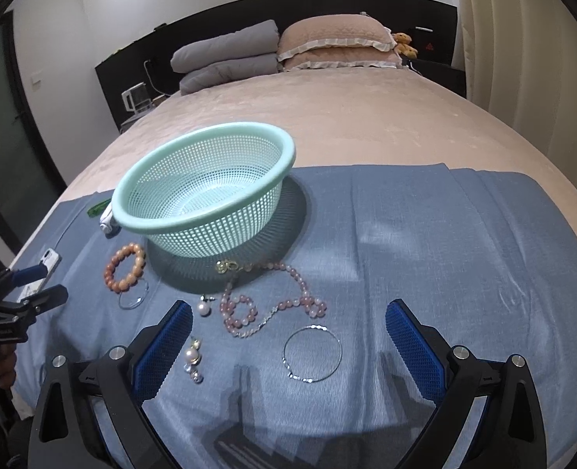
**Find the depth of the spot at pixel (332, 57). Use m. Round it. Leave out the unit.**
1.03

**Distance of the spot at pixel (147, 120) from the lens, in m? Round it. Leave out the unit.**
0.85

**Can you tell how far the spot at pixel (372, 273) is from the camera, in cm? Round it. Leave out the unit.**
20

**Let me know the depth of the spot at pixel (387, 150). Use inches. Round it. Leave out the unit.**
13

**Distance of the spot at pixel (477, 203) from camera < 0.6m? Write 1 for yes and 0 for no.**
1

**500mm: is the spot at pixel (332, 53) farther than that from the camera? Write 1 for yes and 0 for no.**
1

